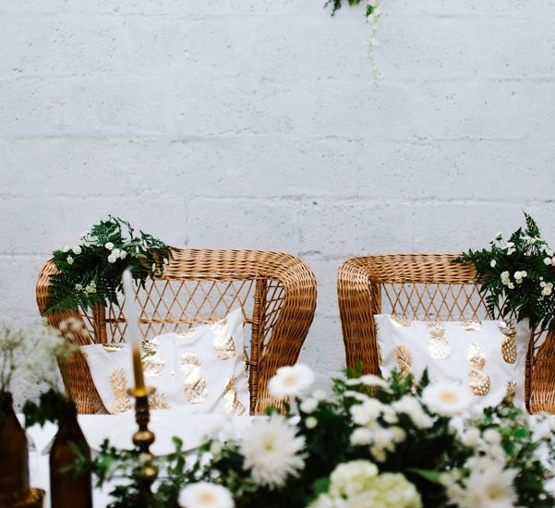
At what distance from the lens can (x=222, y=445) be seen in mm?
955

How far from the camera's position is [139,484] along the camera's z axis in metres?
0.85

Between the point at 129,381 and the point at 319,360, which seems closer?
the point at 129,381

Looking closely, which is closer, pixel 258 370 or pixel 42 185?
pixel 258 370

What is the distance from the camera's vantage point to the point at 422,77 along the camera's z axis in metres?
2.17

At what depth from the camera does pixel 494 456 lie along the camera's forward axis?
788mm

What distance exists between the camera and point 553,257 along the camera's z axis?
71.3 inches

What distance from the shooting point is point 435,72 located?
217 centimetres

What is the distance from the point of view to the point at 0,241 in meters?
2.22

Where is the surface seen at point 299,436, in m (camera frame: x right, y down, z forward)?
(0.02, 0.20, 0.84)

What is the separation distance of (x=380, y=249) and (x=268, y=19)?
0.73 m

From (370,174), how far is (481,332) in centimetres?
64

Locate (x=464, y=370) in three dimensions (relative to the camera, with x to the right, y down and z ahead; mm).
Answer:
(418, 260, 1718)

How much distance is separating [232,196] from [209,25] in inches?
19.1

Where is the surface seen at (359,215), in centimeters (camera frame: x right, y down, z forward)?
(24, -11, 221)

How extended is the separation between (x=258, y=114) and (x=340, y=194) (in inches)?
12.9

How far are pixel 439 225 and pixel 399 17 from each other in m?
0.60

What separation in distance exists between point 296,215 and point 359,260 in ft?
1.25

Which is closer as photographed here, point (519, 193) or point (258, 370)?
point (258, 370)

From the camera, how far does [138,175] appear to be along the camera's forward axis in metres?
2.20

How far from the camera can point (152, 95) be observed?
2170 mm
